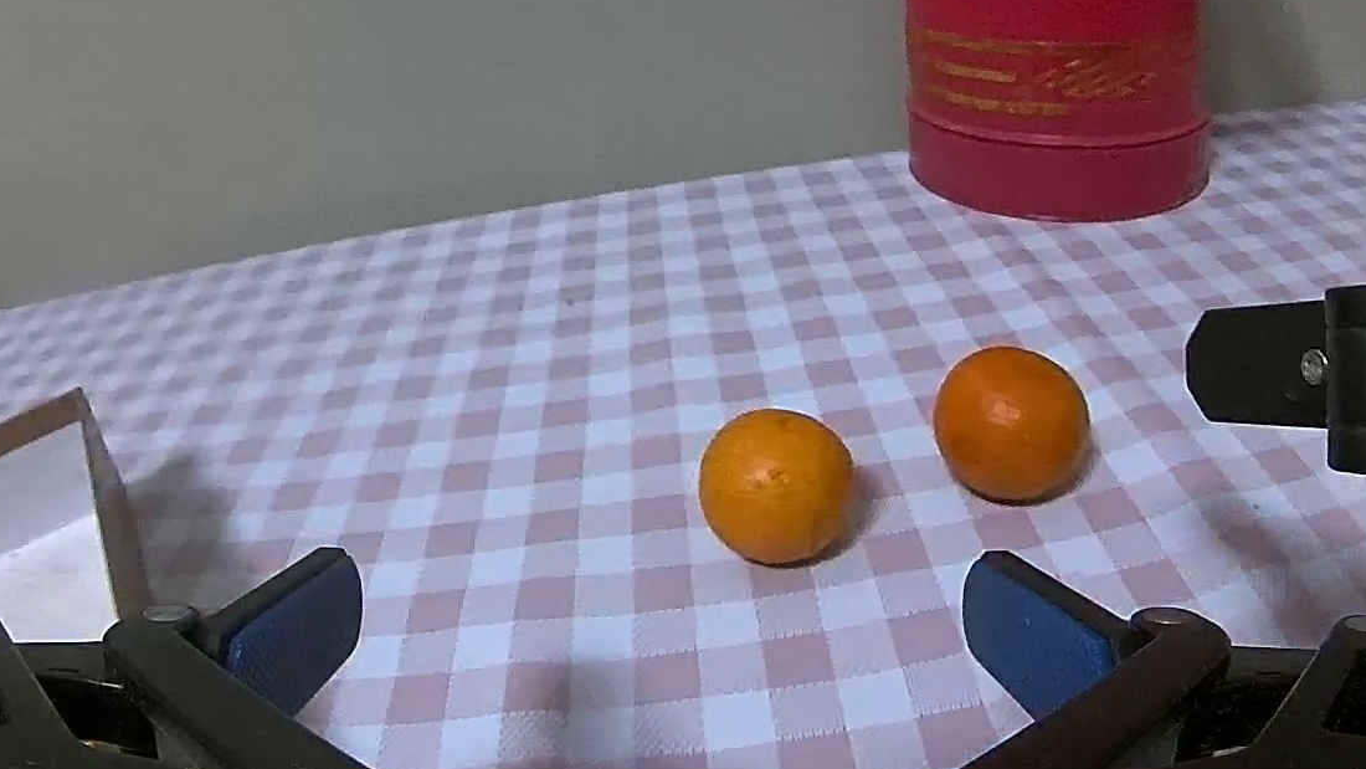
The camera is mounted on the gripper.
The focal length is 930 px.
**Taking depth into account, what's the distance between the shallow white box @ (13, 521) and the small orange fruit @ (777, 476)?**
25.9 centimeters or so.

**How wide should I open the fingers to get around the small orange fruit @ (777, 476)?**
3.7 centimeters, roughly.

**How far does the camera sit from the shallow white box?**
The depth is 26.1 centimeters.

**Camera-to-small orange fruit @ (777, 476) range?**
Close to 21.5 centimeters.

